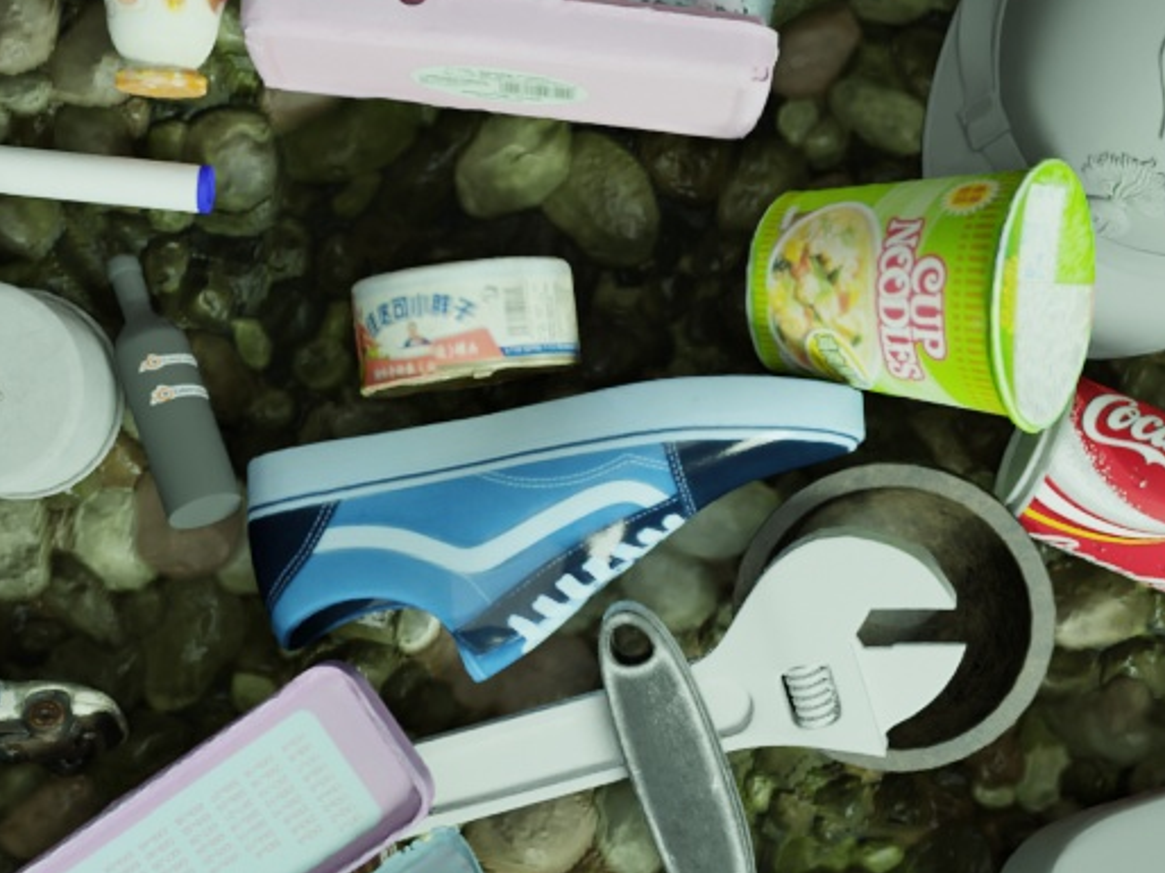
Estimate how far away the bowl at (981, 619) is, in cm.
81.1
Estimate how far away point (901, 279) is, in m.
0.729
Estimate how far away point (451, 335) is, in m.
0.773
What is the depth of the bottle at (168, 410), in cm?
81.4
